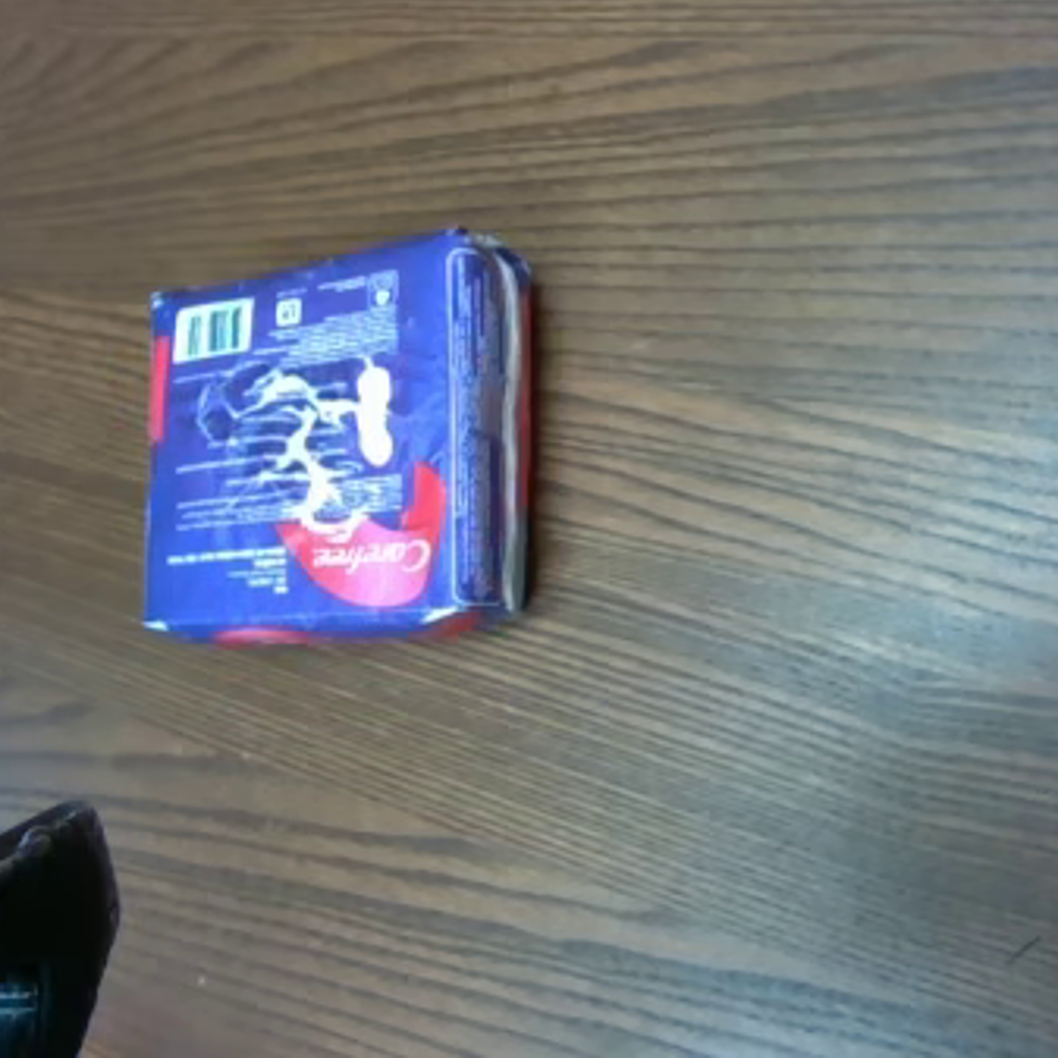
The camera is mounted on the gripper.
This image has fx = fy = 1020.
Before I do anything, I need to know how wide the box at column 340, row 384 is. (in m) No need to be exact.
Just about 0.13 m.

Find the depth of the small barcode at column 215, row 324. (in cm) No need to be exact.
Somewhere near 34 cm.

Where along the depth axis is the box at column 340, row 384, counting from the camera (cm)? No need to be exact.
Approximately 31 cm.

